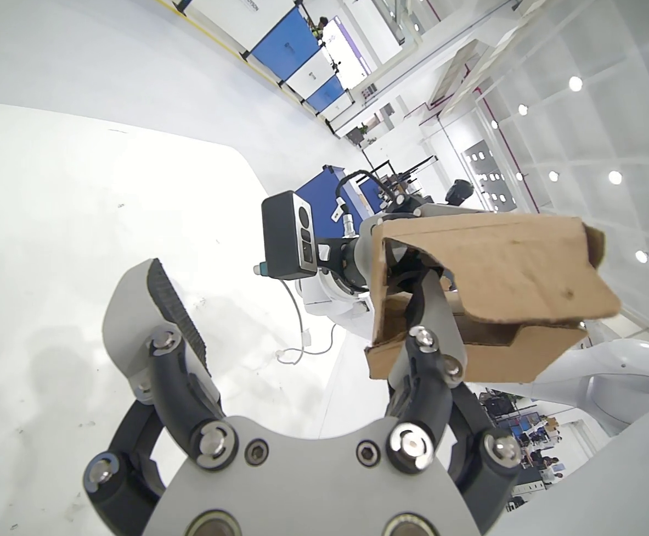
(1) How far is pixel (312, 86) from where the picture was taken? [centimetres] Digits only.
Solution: 493.7
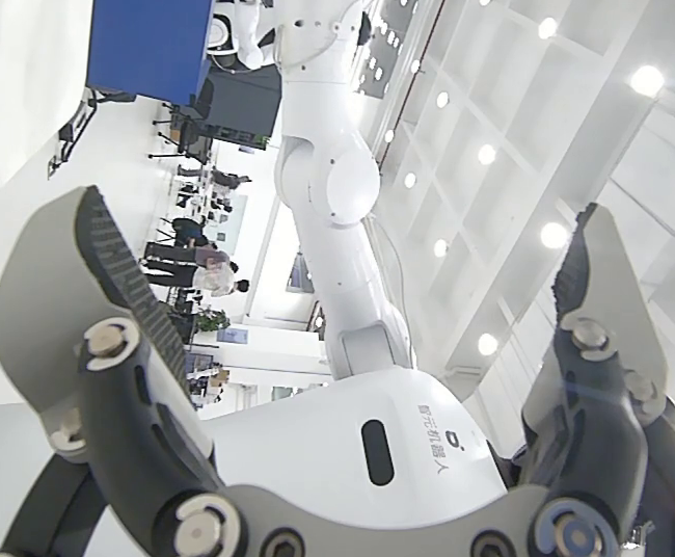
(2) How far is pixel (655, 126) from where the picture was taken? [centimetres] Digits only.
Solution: 442.3
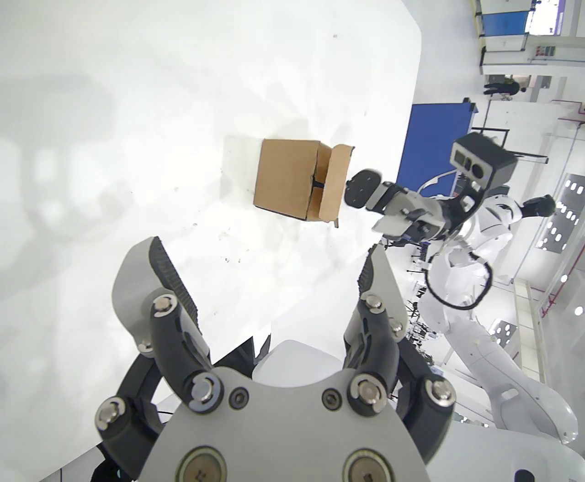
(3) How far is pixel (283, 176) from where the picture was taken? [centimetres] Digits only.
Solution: 25.1
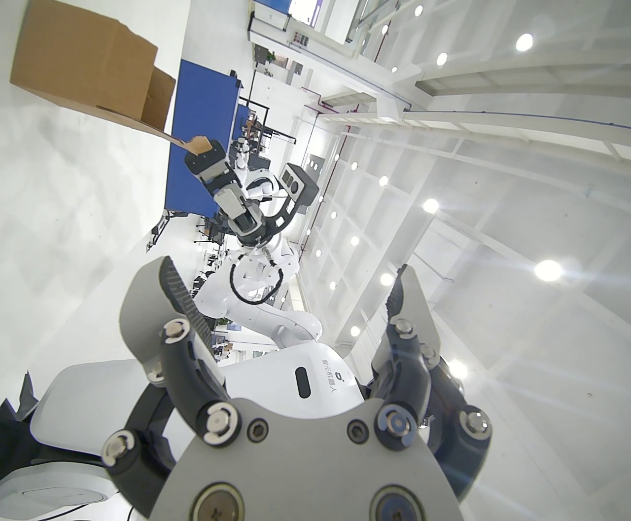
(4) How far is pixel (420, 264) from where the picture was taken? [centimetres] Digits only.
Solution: 505.8
